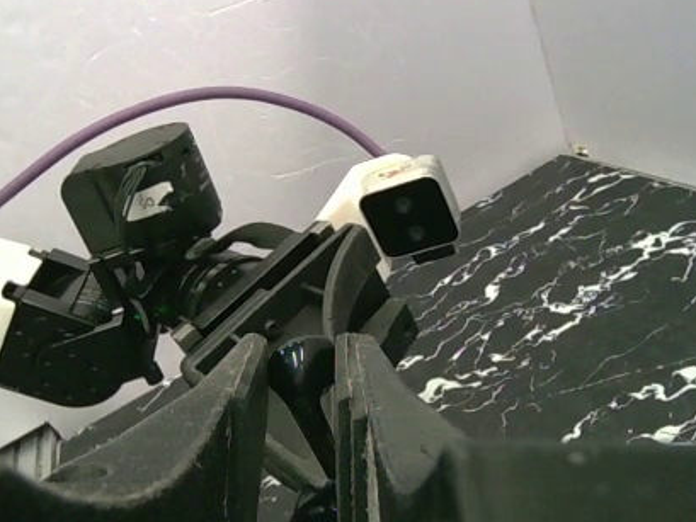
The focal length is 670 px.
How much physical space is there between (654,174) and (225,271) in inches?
23.17

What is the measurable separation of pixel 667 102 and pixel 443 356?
367 mm

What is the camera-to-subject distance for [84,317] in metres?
0.340

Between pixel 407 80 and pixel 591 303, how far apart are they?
353 mm

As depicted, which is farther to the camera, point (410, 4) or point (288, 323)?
point (410, 4)

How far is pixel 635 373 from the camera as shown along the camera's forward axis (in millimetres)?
504

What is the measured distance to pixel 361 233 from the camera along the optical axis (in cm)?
29.8

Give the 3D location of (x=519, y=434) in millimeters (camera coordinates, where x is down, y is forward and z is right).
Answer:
(129, 496, 127)

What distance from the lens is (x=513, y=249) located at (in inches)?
28.29

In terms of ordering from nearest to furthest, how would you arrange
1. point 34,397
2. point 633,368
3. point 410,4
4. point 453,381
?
1. point 34,397
2. point 633,368
3. point 453,381
4. point 410,4

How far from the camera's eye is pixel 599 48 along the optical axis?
2.483ft

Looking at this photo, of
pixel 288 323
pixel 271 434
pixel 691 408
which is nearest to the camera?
pixel 271 434

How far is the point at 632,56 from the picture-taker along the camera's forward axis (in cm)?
71.9

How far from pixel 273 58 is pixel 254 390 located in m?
0.675

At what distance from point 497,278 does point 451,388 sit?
0.159 m

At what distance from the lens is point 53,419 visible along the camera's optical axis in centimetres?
77.1

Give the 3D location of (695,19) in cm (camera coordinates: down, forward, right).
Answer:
(-22.5, 62.6, 32.4)

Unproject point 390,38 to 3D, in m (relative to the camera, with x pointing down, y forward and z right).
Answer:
(-0.255, 0.770, 0.049)

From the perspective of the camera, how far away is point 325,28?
74.0 cm

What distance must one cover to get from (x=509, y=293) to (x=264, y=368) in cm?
56.4

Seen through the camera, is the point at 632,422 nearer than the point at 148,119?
Yes

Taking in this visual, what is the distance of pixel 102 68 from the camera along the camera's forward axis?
0.674 m
